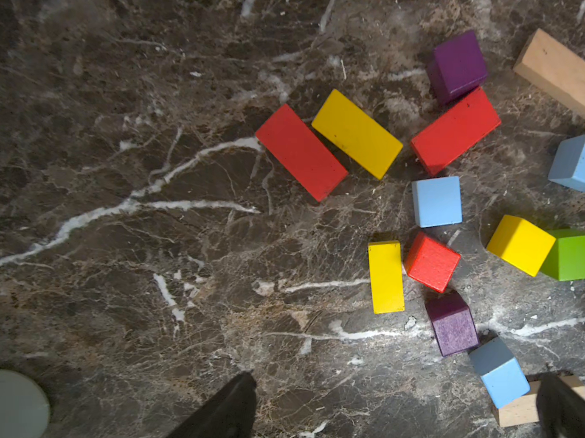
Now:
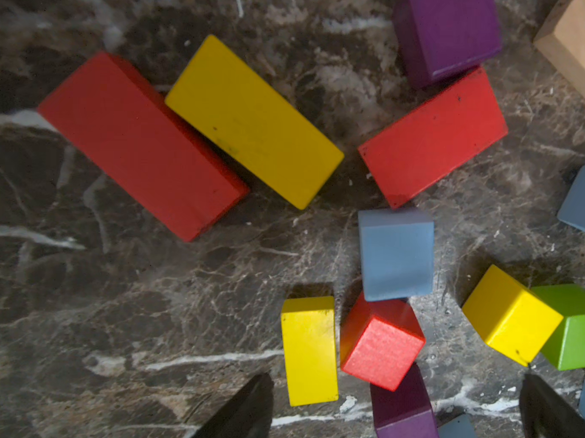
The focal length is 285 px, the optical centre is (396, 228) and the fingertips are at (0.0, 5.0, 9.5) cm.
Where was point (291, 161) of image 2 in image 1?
[374, 150]
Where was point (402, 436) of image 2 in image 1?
[449, 331]
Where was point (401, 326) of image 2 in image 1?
[444, 245]
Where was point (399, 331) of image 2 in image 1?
[443, 248]
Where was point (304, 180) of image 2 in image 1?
[381, 160]
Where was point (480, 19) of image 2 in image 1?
[474, 60]
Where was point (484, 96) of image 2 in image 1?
[483, 102]
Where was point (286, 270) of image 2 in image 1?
[369, 223]
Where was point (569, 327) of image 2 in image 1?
[561, 247]
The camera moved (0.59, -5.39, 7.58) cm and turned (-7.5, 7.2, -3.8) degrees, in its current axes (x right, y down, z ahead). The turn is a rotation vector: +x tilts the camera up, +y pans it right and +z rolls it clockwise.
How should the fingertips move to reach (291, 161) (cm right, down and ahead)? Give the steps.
Match in image 1: (374, 150)
Lens distortion: small
Corrected for the turn = (374, 150) rotated by (7.5, -7.2, 3.8) degrees = (342, 104)
Shift in y = 104 - 161 = -57 px
Pixels from centre = 104 - 228 = -124 px
Depth = (focal length * move down - pixels from centre * move ahead) / shift = (285 * (-5.39) - (-124) * 7.58) / (-57) = (-1536.15 - (-939.92)) / (-57) = -596.23 / (-57) = 10.5 cm
Right of the camera ~ -3.9 cm
Down from the camera ~ -2.3 cm
Offset = (right, down, depth) - fingertips = (-3.9, -2.3, 10.5) - (0.0, 5.0, 9.5) = (-3.9, -7.3, 1.0) cm
Is that point where the fingertips would close? no
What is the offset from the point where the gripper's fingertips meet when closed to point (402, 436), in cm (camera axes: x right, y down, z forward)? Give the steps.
Match in image 1: (449, 331)
Lens distortion: small
Corrected for the turn = (449, 331) rotated by (7.5, -7.2, 3.8) degrees = (406, 291)
Shift in y = 291 - 436 = -145 px
Pixels from centre = 291 - 228 = 63 px
Depth = (focal length * move down - pixels from centre * move ahead) / shift = (285 * (-5.39) - 63 * 7.58) / (-145) = (-1536.15 - 477.54) / (-145) = -2013.69 / (-145) = 13.9 cm
Right of the camera ~ 0.3 cm
Down from the camera ~ 9.5 cm
Offset = (right, down, depth) - fingertips = (0.3, 9.5, 13.9) - (0.0, 5.0, 9.5) = (0.3, 4.5, 4.4) cm
Is that point where the fingertips would close? no
